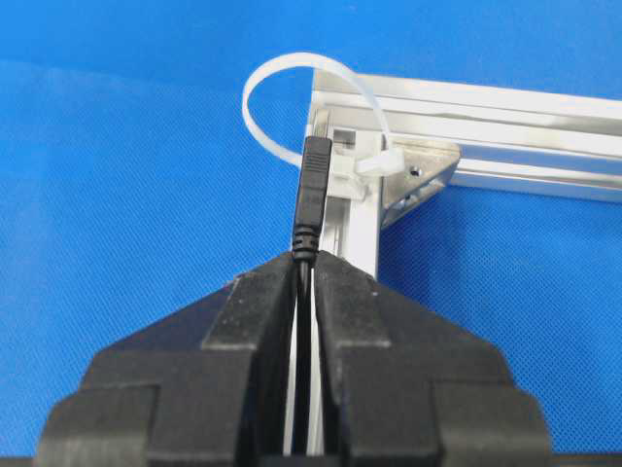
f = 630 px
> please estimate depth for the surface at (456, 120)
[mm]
228 millimeters.
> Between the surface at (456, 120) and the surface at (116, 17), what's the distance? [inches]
6.3 inches.
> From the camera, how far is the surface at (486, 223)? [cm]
24.1 centimeters.
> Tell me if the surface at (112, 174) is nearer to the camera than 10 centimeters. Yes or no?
No.
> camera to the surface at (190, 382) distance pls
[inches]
3.3 inches.
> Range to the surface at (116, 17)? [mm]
282 millimeters.
